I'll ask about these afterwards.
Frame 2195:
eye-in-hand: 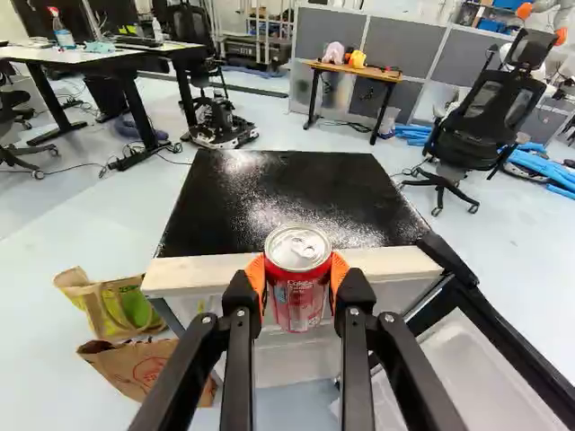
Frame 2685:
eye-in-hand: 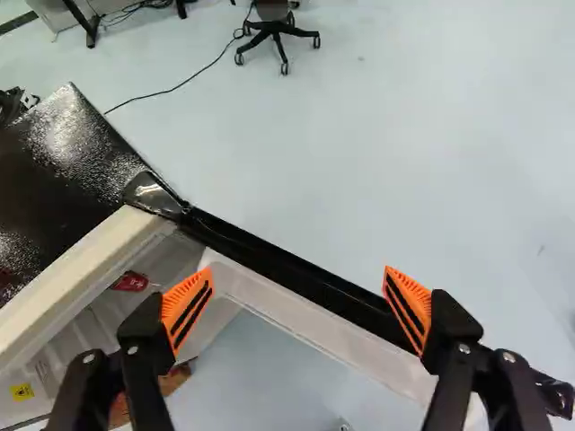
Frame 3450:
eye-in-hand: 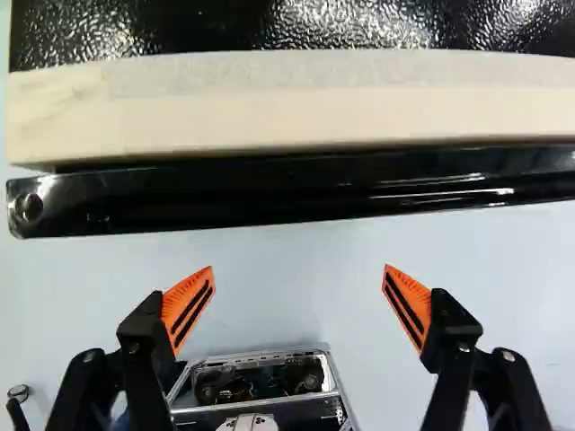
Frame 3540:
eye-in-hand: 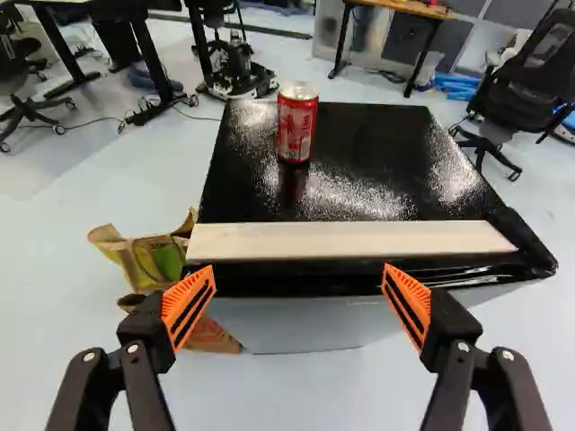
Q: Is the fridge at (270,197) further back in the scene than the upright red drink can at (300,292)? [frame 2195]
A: Yes
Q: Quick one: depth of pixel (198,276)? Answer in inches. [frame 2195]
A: 11.2 in
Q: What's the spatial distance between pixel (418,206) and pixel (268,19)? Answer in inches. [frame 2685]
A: 65.3 in
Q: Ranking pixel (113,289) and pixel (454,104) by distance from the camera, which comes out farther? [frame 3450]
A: Pixel (113,289)
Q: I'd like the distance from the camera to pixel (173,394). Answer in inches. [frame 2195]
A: 3.4 in
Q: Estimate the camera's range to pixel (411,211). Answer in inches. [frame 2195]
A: 17.1 in
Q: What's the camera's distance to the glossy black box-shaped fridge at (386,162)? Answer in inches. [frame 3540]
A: 15.1 in
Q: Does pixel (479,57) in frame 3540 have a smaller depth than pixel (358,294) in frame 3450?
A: No
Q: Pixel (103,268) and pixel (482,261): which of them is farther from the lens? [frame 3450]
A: Pixel (482,261)
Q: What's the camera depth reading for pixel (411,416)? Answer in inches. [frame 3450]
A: 37.5 in
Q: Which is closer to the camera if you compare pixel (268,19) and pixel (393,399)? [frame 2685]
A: Pixel (393,399)
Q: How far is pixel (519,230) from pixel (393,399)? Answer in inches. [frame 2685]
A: 40.8 in
